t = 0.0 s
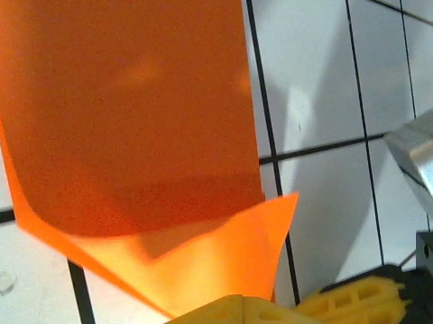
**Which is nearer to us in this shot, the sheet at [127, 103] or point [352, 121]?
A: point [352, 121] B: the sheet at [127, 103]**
B

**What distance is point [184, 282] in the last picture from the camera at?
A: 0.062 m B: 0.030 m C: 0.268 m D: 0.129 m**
D

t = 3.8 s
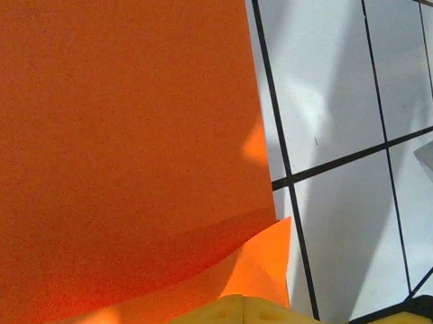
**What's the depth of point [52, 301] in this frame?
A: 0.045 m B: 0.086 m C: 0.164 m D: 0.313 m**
B

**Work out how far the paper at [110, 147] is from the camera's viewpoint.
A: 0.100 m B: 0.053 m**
A

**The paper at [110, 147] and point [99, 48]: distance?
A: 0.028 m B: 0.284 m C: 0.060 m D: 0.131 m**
A

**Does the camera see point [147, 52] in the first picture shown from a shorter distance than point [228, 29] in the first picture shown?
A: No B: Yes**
B

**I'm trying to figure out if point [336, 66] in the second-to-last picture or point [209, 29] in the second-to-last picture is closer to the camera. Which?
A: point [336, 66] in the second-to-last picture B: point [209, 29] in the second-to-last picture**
B

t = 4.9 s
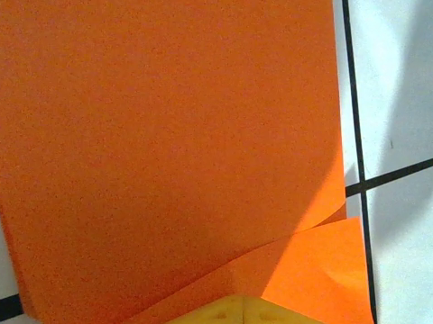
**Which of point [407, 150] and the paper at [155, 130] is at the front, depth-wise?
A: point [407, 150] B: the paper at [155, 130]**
B

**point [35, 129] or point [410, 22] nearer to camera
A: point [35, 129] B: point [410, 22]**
A

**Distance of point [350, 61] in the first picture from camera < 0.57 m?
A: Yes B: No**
A

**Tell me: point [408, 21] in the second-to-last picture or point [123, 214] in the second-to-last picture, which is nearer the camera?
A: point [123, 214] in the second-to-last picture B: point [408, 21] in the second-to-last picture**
A

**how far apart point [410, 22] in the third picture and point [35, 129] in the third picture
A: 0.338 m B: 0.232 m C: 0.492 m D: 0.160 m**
D

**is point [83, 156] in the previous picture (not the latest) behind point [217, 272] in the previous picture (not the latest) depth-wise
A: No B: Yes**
A

